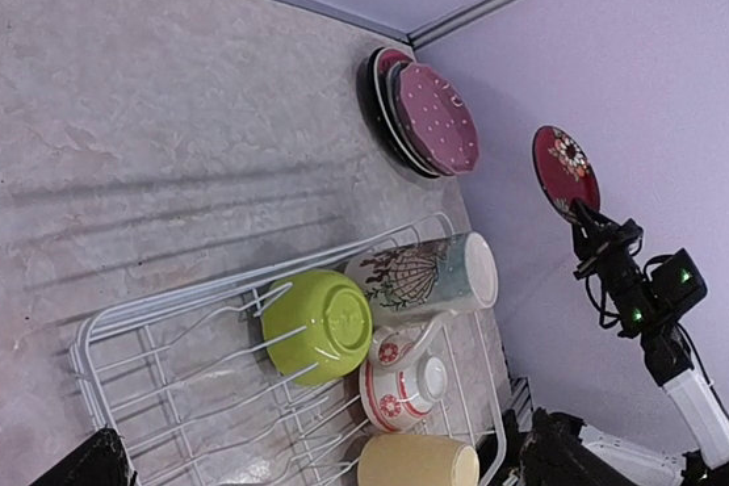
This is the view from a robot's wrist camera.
Starting at the middle of the photo, does the path to the rack located at x=242, y=453 head towards or away from the left border?
Answer: towards
If the photo were rotated a quarter turn counterclockwise, would the rack located at x=242, y=453 end up nearer the top or bottom?
Answer: bottom
